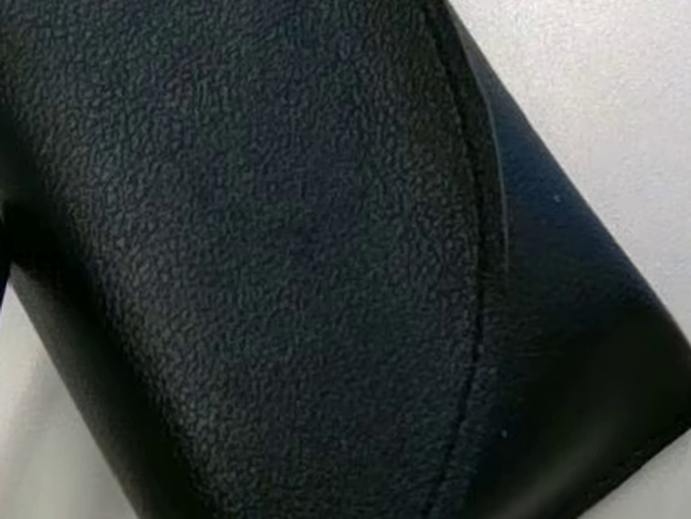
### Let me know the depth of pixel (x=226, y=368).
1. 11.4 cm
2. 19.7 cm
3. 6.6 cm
1. 11.4 cm

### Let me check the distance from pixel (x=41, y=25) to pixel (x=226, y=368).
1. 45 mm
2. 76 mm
1. 45 mm

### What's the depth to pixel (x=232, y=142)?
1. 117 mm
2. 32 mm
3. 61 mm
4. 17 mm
1. 117 mm

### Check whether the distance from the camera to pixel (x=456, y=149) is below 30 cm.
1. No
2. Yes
2. Yes

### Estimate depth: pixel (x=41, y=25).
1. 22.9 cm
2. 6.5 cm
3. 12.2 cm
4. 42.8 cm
3. 12.2 cm

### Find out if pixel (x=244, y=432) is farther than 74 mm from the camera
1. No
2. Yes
2. Yes

